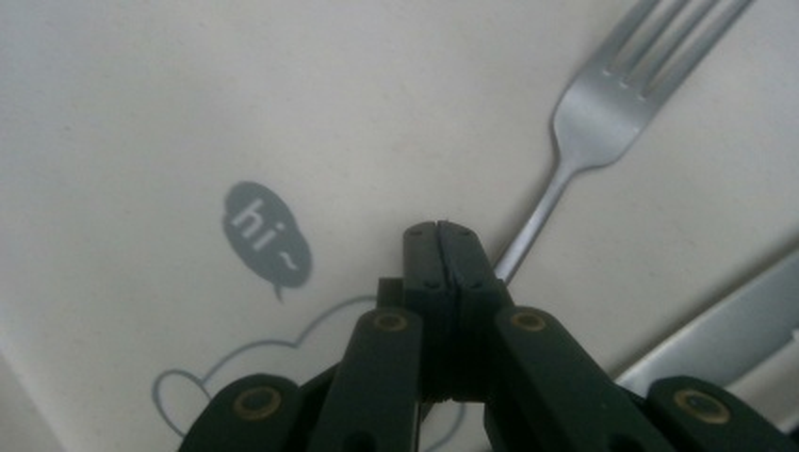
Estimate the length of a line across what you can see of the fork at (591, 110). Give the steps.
Physical span ≈ 2.4 cm
Endpoints: (567, 90), (631, 143)
Span in pixels = √((631 − 567)² + (143 − 90)²) = 83 px
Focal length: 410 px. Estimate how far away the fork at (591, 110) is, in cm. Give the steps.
Depth = focal length × physical span ÷ span in pixels = 410 × 2.4 ÷ 83 = 11.9 cm
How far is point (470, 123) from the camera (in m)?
0.12
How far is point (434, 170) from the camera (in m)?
0.11
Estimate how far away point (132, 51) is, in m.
0.11
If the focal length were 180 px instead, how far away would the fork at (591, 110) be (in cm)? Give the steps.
Depth = focal length × physical span ÷ span in pixels = 180 × 2.4 ÷ 83 = 5.2 cm
